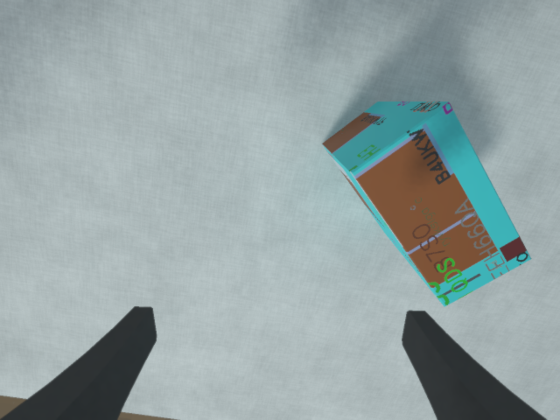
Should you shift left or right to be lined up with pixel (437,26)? To line up with pixel (437,26), the gripper must shift right.
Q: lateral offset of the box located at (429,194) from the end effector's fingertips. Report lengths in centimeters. Taken left-right from the claw, the box located at (429,194) is located 6.7 centimeters to the right.
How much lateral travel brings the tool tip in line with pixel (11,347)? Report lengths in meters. In the left-right direction, pixel (11,347) is displaced from the claw by 0.256 meters to the left.
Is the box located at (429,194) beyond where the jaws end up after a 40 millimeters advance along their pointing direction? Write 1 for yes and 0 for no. 1
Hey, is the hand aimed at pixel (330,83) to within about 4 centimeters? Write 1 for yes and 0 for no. 0
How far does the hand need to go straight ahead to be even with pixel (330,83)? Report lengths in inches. Along where the gripper points, the separation between its tips and pixel (330,83) is 5.7 inches.
